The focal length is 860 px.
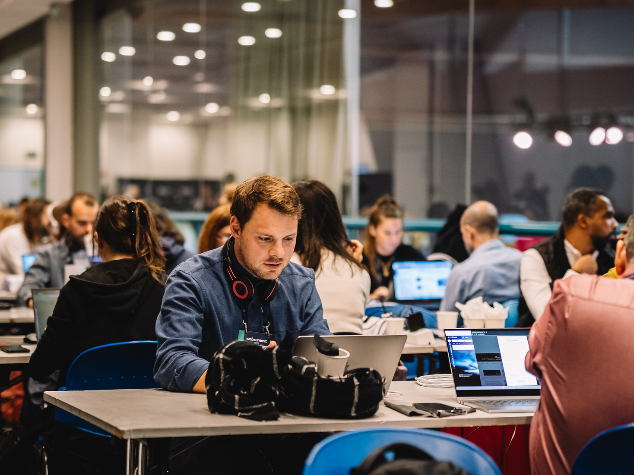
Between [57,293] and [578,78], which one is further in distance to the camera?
[578,78]

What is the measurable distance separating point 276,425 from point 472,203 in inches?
209

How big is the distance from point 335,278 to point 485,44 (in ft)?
15.5

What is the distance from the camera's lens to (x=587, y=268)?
14.0ft

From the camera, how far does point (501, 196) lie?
7.36m

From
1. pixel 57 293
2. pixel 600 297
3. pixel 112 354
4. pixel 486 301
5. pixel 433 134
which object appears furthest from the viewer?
pixel 433 134

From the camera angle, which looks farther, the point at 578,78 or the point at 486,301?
the point at 578,78

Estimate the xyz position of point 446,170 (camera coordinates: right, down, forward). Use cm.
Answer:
(110, -58, 749)

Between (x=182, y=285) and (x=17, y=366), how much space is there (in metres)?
1.36

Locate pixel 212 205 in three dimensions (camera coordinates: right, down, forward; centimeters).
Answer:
(-112, -34, 923)

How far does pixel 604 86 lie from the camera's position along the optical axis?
741cm

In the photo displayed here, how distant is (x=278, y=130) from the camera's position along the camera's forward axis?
8220mm

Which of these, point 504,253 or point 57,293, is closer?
point 57,293

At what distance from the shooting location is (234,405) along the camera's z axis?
2142mm

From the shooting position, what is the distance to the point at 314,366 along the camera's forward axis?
85.1 inches

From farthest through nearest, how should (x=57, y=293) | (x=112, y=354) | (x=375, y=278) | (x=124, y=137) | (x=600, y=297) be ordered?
1. (x=124, y=137)
2. (x=375, y=278)
3. (x=57, y=293)
4. (x=112, y=354)
5. (x=600, y=297)

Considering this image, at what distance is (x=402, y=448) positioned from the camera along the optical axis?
1692 mm

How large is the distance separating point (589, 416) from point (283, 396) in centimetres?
74

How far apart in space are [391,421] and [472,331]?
0.60 m

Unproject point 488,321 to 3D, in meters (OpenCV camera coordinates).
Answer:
(0.73, 0.36, 3.74)

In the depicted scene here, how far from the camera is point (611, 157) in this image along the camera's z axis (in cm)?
657

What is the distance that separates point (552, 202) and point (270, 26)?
309 cm

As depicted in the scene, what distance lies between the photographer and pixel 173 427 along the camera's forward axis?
1.99 metres
